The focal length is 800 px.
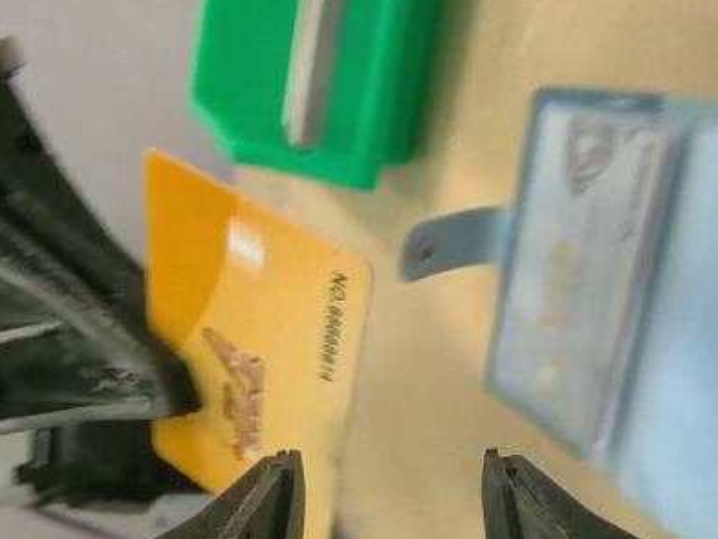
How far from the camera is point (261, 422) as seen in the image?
0.165 m

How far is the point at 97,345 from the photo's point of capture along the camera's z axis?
0.178 metres

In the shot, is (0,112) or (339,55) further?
(339,55)

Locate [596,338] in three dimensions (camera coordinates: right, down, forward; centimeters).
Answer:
(6.5, 1.9, 21.3)

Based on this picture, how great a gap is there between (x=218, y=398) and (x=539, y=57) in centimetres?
16.8

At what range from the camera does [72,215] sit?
19.7cm

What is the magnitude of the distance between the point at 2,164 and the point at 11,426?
6.5cm

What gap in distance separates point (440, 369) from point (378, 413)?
0.073 metres

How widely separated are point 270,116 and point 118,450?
0.243 m

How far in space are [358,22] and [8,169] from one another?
17.2 centimetres

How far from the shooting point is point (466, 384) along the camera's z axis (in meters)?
0.304

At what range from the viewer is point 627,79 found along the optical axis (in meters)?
0.225

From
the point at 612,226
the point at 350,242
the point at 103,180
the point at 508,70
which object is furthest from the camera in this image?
the point at 103,180

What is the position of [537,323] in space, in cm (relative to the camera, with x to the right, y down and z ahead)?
(5.5, 1.7, 24.0)

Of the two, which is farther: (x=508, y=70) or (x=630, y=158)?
(x=508, y=70)

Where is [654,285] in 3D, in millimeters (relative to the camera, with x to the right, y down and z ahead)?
(73, 4, 192)

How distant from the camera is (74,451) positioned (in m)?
0.504

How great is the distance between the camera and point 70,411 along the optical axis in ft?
0.632

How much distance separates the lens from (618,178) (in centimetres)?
20.8

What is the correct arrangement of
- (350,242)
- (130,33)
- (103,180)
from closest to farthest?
(350,242) < (130,33) < (103,180)

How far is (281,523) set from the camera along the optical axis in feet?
0.396

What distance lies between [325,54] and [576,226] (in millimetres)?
154

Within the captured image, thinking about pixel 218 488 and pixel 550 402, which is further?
pixel 550 402
